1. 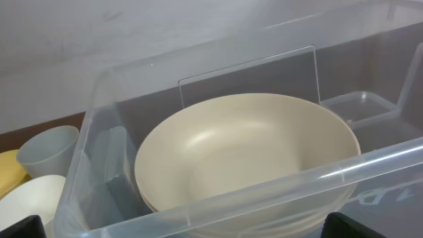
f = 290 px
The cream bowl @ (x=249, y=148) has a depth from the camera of 34 centimetres.
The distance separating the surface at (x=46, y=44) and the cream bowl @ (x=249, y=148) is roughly 44 centimetres.
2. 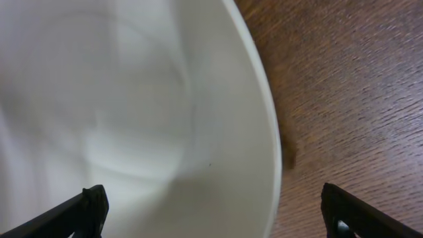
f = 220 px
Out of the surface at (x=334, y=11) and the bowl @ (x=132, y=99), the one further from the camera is the bowl @ (x=132, y=99).
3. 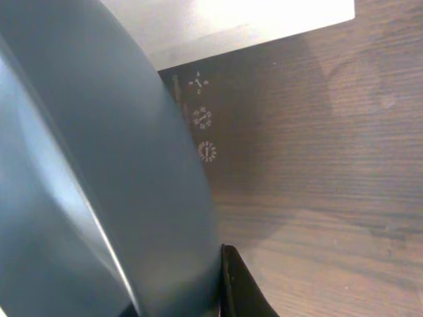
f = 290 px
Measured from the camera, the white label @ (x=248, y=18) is 11 centimetres away.
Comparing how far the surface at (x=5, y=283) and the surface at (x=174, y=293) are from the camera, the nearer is the surface at (x=174, y=293).
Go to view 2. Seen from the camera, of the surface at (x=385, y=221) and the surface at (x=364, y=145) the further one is the surface at (x=364, y=145).
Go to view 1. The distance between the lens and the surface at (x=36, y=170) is 31 centimetres.
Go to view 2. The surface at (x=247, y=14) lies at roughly 9 centimetres from the camera.
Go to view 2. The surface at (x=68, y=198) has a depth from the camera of 18 centimetres.
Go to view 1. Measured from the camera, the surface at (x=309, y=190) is 15 centimetres away.
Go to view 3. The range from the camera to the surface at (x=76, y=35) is 6 centimetres.
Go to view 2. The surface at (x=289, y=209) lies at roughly 12 centimetres from the camera.
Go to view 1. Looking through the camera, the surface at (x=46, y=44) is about 52 centimetres away.
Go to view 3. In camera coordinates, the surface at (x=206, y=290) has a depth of 7 centimetres.
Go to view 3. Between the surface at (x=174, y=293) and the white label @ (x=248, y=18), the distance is 10 centimetres.
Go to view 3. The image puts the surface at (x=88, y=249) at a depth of 16 centimetres.
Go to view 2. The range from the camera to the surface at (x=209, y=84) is 11 centimetres.
